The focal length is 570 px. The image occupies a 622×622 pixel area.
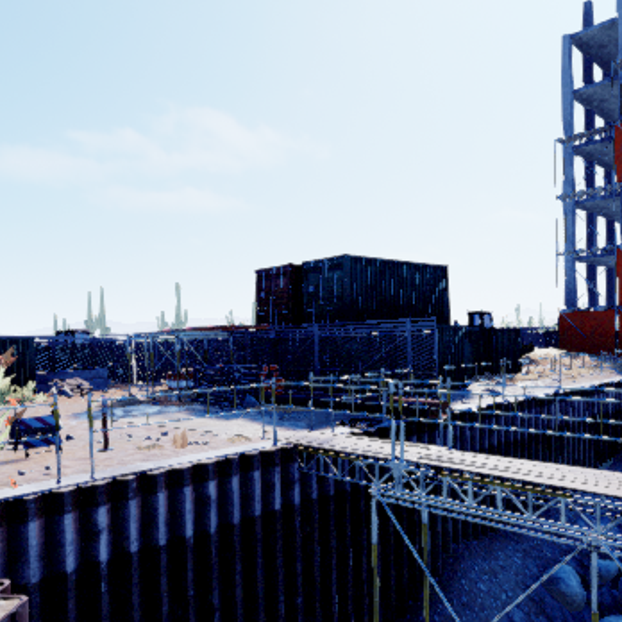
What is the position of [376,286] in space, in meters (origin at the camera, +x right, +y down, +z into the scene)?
(2.54, -0.82, 21.50)

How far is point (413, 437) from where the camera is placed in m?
14.4

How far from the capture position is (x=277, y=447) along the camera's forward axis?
11687mm

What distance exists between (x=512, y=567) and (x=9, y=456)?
13345 millimetres

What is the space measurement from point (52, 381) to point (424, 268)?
17923mm

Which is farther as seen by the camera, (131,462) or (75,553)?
(131,462)

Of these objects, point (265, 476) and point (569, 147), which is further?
point (569, 147)

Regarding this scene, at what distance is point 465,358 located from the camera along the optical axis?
2266 cm

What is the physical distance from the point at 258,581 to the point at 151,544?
2.50 meters

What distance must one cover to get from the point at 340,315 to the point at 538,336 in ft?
104

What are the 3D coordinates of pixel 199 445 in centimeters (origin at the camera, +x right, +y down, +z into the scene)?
(-230, 290, 1211)

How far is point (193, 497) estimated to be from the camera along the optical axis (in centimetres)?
1039

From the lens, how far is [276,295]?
77.4 ft

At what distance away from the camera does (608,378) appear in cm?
2647

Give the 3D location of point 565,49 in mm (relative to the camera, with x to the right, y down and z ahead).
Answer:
(18637, -18809, 41581)

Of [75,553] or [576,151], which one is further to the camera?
[576,151]

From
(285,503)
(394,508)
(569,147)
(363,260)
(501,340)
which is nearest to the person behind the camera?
(285,503)

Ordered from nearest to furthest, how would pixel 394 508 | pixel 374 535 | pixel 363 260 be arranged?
pixel 374 535, pixel 394 508, pixel 363 260

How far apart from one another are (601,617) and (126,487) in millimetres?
14072

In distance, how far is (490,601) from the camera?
14558 mm

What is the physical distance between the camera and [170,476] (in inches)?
399

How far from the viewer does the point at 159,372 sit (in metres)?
32.9

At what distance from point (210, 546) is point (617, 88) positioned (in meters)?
43.2
